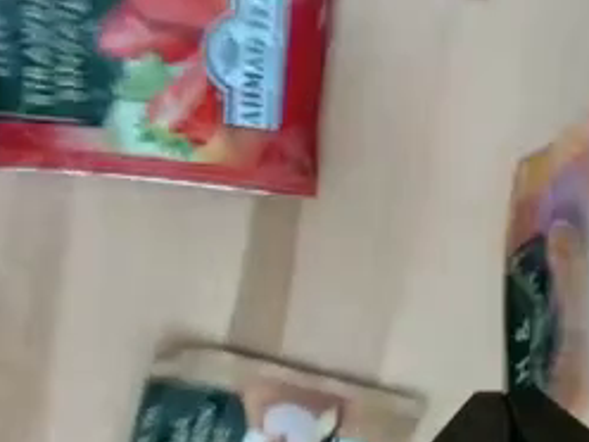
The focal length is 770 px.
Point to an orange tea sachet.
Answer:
[549, 250]

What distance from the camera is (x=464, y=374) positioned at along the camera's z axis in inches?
8.49

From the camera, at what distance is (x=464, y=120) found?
0.629 ft

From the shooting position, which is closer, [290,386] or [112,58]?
[112,58]

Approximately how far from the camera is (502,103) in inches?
7.48

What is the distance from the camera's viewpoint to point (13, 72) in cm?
19.2

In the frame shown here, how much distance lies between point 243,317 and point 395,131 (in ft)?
0.212

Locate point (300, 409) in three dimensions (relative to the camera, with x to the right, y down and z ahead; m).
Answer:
(0.002, 0.054, 0.220)

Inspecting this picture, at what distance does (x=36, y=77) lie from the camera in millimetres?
192

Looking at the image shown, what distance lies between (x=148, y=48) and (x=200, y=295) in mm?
63

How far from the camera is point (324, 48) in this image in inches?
7.28

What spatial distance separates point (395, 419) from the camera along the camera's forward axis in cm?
22.0

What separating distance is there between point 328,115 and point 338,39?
0.018 metres

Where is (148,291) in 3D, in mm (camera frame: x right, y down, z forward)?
(-37, 19, 211)

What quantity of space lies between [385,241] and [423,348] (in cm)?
3.4

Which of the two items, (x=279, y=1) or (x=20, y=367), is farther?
(x=20, y=367)

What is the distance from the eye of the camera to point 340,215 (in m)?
0.201

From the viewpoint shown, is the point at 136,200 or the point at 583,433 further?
the point at 136,200
